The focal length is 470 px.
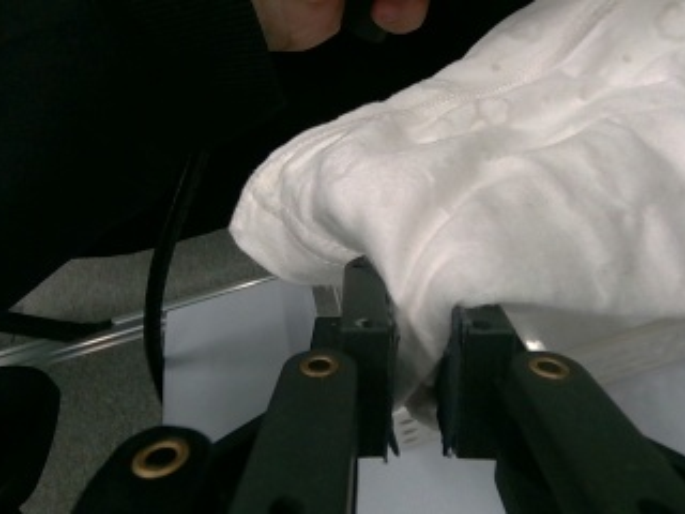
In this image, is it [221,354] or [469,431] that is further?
[221,354]

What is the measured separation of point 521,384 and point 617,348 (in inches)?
8.20

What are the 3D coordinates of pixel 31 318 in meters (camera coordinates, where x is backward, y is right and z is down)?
(-1.150, -0.754, 0.148)

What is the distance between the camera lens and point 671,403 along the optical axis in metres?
0.252

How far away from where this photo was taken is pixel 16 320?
3.678 feet

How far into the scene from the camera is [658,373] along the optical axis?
0.867ft

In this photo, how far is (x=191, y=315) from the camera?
35.4 cm

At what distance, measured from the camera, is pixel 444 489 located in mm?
247

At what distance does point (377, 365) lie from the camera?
0.247 ft

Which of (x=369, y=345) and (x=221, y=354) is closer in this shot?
(x=369, y=345)

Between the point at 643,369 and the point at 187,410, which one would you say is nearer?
the point at 643,369

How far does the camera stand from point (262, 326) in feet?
1.109

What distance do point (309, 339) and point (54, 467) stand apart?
3.293 ft

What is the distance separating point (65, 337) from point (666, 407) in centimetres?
128.8

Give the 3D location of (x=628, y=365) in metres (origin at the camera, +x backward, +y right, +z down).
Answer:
(-0.255, 0.161, 0.061)

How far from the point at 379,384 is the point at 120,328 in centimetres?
127.1

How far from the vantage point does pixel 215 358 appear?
32.8 cm

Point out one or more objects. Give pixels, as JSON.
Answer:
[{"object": "garment", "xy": [549, 183]}]
